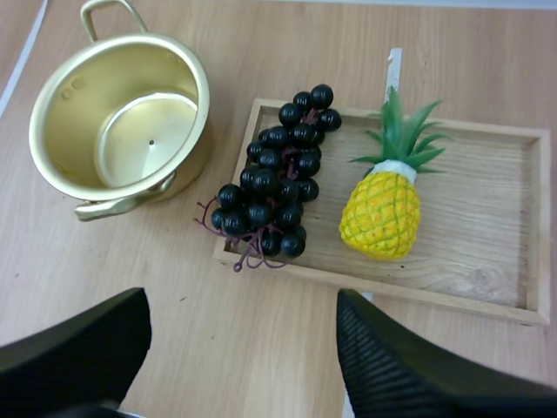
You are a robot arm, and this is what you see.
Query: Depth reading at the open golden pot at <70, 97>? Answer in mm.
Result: 321
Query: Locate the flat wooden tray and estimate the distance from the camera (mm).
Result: <487, 262>, 273 mm
